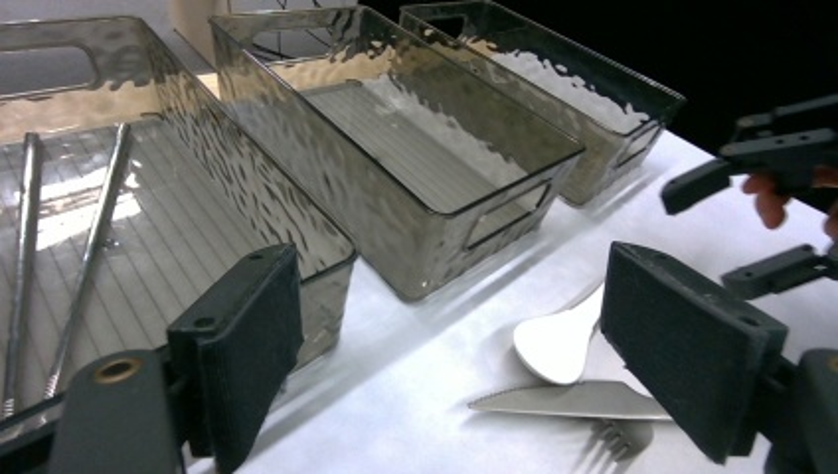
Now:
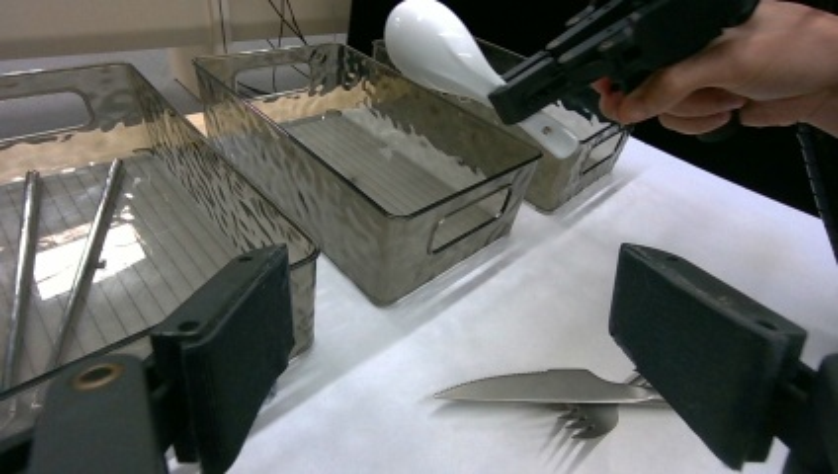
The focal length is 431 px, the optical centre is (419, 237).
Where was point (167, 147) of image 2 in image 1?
[178, 113]
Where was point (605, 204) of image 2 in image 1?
[635, 199]
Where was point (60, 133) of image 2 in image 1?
[62, 91]
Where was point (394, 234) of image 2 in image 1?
[432, 230]
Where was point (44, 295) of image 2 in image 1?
[49, 275]
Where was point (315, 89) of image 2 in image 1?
[336, 56]
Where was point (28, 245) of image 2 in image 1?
[30, 219]
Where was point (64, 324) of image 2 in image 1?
[72, 310]
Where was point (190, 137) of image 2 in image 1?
[209, 107]
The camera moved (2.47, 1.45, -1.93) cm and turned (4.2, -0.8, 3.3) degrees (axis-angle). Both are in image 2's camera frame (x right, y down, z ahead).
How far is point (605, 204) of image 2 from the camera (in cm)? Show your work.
In image 1: (635, 199)
Lens distortion: small
With the camera's turn undone = (635, 199) rotated by (-4.2, 0.8, -3.3) degrees = (640, 218)
Parallax in x = 640 - 605 = 35 px
Pixels from centre = 640 - 419 = 221 px
Depth = (focal length · move right - pixels from centre · move ahead) / parallax = (431 · 2.47 - 221 · (-1.93)) / 35 = (1064.57 - (-426.53)) / 35 = 1491.1 / 35 = 42.6 cm
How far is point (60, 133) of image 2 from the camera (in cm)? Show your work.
In image 1: (62, 91)
Lens distortion: small
With the camera's turn undone = (62, 91) rotated by (-4.2, 0.8, -3.3) degrees = (72, 147)
Parallax in y = 147 - 133 = 14 px
Pixels from centre = 147 - 237 = -90 px
Depth = (focal length · move down - pixels from centre · move ahead) / parallax = (431 · 1.45 - (-90) · (-1.93)) / 14 = (624.95 - 173.7) / 14 = 451.25 / 14 = 32.2 cm
